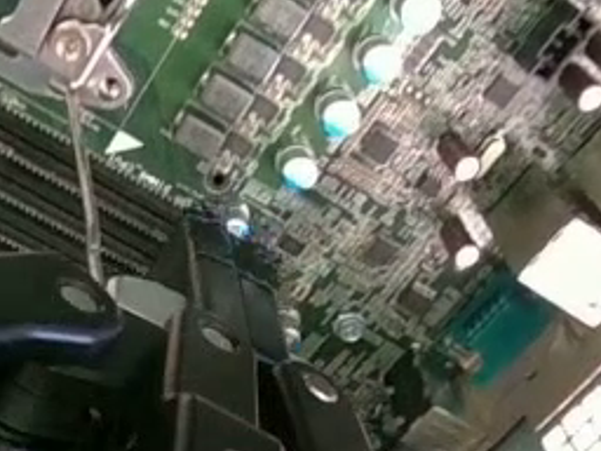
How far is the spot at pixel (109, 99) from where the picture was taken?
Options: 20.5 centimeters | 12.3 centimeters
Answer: 20.5 centimeters
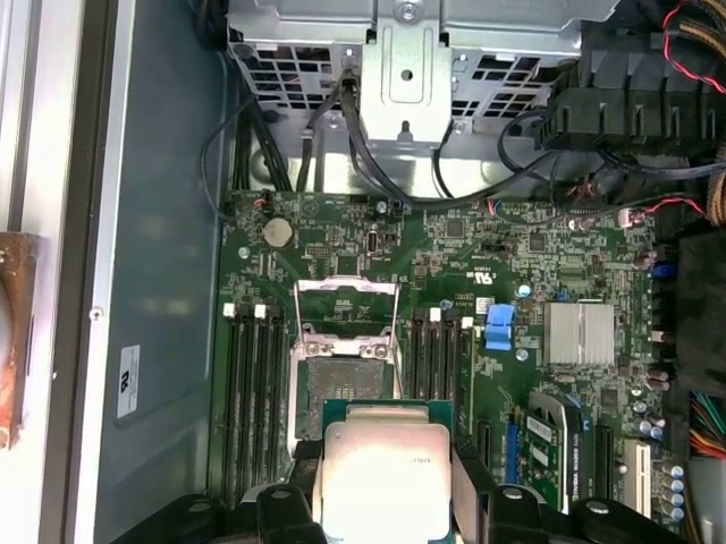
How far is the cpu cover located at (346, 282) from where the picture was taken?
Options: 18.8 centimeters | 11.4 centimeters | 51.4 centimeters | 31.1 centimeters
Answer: 31.1 centimeters
